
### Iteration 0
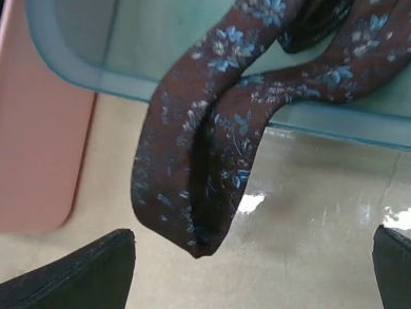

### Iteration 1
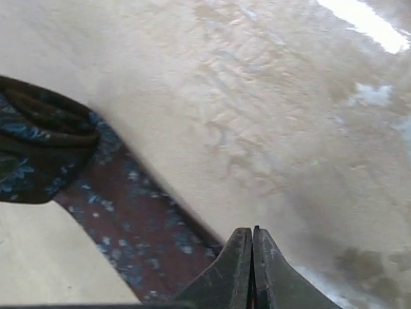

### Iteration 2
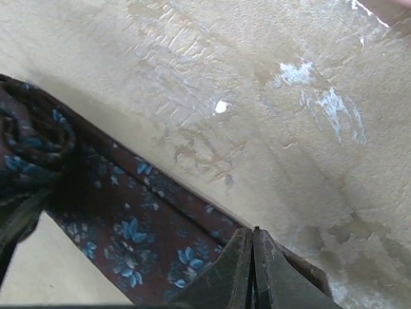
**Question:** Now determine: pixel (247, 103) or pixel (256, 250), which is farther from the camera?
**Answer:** My answer is pixel (247, 103).

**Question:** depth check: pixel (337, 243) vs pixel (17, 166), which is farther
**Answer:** The more distant is pixel (17, 166).

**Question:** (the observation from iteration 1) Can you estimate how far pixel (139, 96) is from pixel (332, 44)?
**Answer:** ~10 centimeters

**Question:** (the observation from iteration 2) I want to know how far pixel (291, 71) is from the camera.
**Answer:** 17 centimeters from the camera.

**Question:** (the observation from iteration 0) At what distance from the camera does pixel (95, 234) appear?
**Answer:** It's 31 centimeters away.

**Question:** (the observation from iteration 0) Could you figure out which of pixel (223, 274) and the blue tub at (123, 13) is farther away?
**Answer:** The blue tub at (123, 13) is further away.

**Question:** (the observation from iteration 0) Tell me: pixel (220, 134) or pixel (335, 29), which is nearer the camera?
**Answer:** Pixel (220, 134) is nearer.

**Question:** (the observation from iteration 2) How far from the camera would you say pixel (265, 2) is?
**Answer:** The depth is 17 centimeters.

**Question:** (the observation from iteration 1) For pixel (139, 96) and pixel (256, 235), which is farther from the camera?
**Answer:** My answer is pixel (139, 96).

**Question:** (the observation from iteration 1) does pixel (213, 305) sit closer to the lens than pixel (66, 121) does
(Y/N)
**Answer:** Y

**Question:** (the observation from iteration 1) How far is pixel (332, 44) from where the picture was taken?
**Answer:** The depth is 17 centimeters.

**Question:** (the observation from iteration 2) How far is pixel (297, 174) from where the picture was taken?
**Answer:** Its depth is about 17 centimeters.

